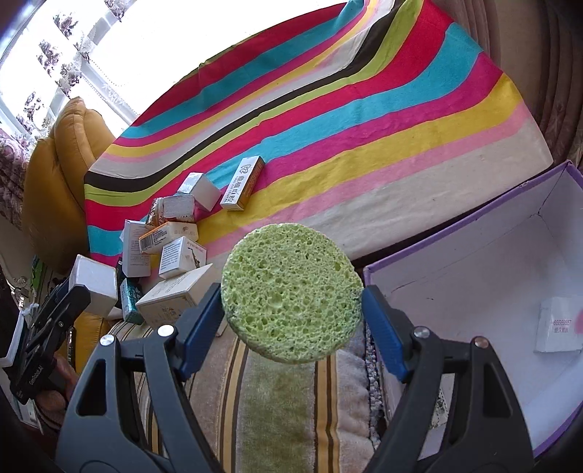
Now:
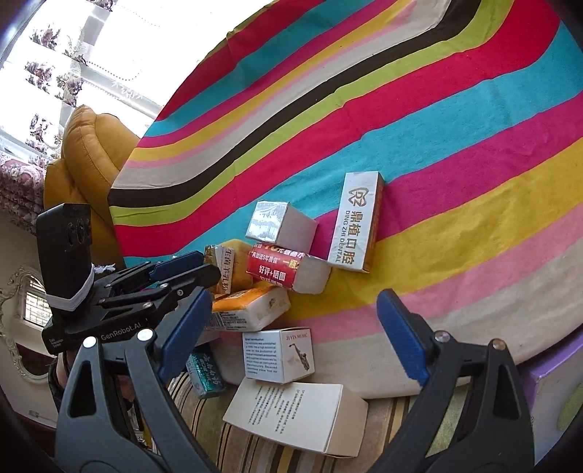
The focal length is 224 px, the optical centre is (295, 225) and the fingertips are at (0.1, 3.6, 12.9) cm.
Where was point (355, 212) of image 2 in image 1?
[240, 176]
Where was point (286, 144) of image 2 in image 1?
[219, 149]
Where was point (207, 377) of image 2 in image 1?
[134, 302]
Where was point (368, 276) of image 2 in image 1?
[243, 212]
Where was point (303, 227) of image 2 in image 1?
[211, 193]
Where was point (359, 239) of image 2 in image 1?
[238, 189]
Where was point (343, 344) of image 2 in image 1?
[222, 254]
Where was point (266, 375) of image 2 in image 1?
[170, 265]
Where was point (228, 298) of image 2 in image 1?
[160, 225]
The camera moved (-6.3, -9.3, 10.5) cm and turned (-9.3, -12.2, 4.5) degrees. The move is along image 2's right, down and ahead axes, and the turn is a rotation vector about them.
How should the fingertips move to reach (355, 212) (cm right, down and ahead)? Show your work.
Match in image 1: (240, 176)
Lens distortion: small
Without the rotation = (240, 176) rotated by (9.3, 12.2, -4.5) degrees = (282, 141)
Parallax in x = 282 - 355 = -73 px
Pixels from centre = 282 - 295 = -13 px
Depth = (focal length * move right - pixels from centre * move ahead) / parallax = (224 * (-6.3) - (-13) * 10.5) / (-73) = (-1411.2 - (-136.5)) / (-73) = -1274.7 / (-73) = 17.5 cm
Right of the camera = (x - centre x) * depth / focal length = (355 - 295) * 17.5 / 224 = 4.7 cm
Down from the camera = (y - centre y) * depth / focal length = (212 - 225) * 17.5 / 224 = -1.0 cm
From the fingertips = (right, down, depth) - fingertips = (4.7, -1.0, 17.5) - (0.1, 3.6, 12.9) = (4.6, -4.6, 4.6) cm
Between the fingers? no
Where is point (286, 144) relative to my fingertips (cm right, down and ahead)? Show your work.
Match in image 1: (219, 149)
Lens distortion: too large to triangulate
Estimated depth ~ 27.9 cm
Right of the camera ~ -1.1 cm
Down from the camera ~ -10.6 cm
From the fingertips = (right, down, depth) - fingertips = (-1.1, -10.6, 27.9) - (0.1, 3.6, 12.9) = (-1.2, -14.2, 15.0) cm
Between the fingers? no
